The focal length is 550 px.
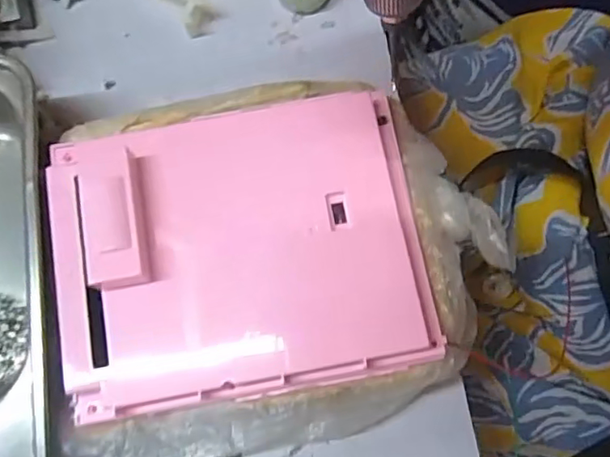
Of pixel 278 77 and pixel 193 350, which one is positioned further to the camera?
pixel 278 77

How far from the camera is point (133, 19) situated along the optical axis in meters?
0.33

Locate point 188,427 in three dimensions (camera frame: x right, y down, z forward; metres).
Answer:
(-0.051, 0.087, 0.236)

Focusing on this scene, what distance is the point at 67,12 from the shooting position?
0.33 metres

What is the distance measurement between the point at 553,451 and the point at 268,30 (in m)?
0.31

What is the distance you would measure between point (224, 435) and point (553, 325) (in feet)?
0.73

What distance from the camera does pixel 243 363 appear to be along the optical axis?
22.4 centimetres

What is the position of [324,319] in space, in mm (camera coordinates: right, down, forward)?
(8, 38, 227)

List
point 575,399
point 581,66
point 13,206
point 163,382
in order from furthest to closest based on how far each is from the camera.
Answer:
point 581,66, point 575,399, point 13,206, point 163,382

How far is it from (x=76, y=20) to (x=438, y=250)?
9.85 inches

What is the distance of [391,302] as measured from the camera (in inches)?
9.01

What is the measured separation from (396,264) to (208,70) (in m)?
0.17

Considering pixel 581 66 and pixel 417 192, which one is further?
pixel 581 66

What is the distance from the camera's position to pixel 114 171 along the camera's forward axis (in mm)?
234

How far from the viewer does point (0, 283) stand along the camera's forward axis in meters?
0.28

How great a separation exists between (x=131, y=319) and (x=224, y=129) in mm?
93

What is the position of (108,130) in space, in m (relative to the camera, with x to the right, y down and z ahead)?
(-0.095, -0.047, 0.271)

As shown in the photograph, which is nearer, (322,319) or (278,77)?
(322,319)

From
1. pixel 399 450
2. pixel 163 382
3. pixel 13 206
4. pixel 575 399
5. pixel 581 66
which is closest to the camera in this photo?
pixel 163 382

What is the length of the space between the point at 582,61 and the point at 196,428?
33.0 cm

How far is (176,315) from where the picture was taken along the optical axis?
230 mm

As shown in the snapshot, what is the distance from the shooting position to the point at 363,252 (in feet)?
0.77

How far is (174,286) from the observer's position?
23.3 centimetres
